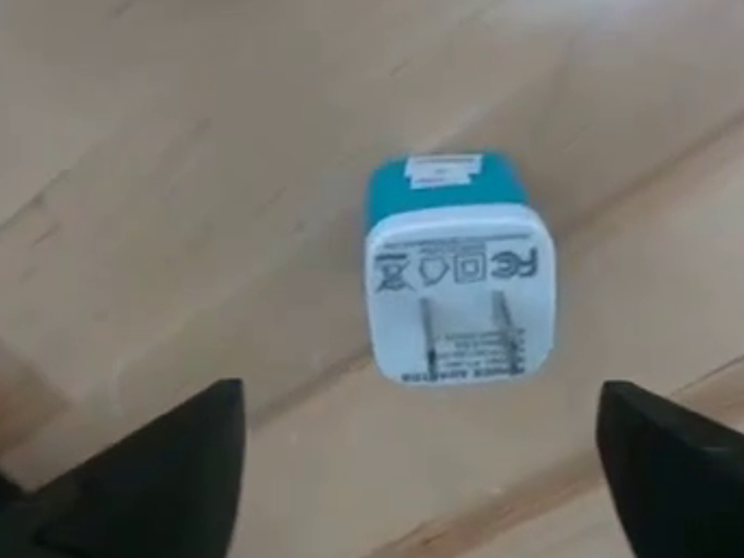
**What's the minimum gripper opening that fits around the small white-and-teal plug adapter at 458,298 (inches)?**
around 1.7 in

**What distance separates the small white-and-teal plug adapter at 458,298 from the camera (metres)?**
around 0.165 m

